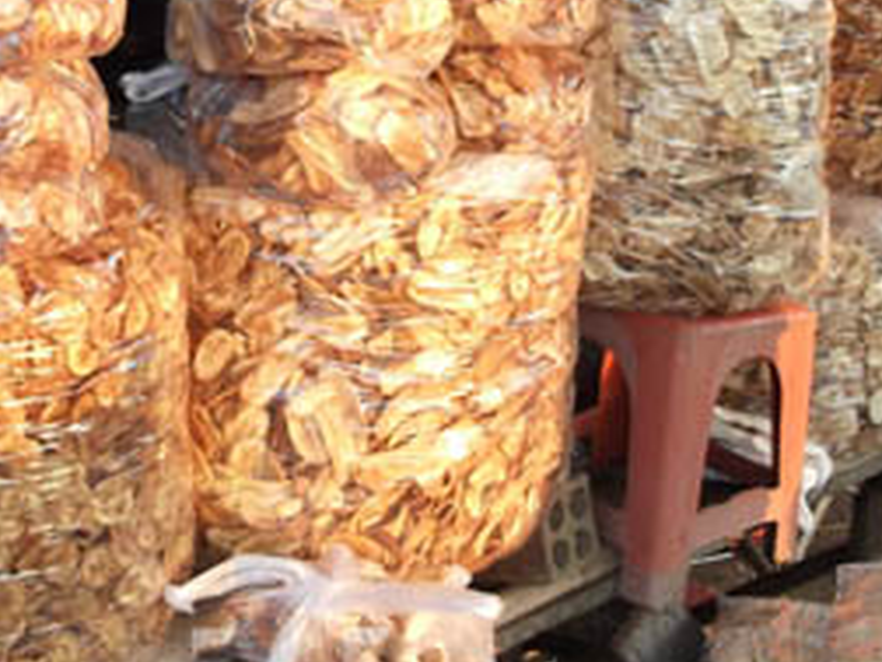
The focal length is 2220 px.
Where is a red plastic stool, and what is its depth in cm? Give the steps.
Position in the image: (684, 439)
Edges: (666, 607), (719, 320)
Size in the image = √((719 − 666)² + (607 − 320)²) = 292 px
Actual size ≈ 37.0 cm
Distance from the camera = focal length × actual size ÷ size in the image = 2220 × 37.0 ÷ 292 = 281.3 cm
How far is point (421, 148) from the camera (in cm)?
228.8
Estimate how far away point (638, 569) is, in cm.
281.6
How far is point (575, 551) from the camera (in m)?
2.751
